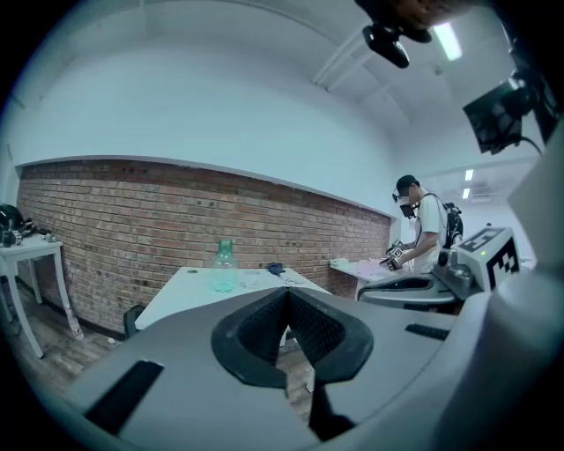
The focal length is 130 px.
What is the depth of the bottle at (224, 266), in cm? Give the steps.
True size ≈ 11.4 cm
Endpoints: (211, 266), (237, 266)
Size in pixels = 237 − 211 = 26 px
Distance = focal length × true size / size in pixels = 130 × 11.4 / 26 = 57.0 cm
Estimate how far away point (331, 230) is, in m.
1.23
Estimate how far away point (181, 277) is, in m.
0.56
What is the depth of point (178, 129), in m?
0.58
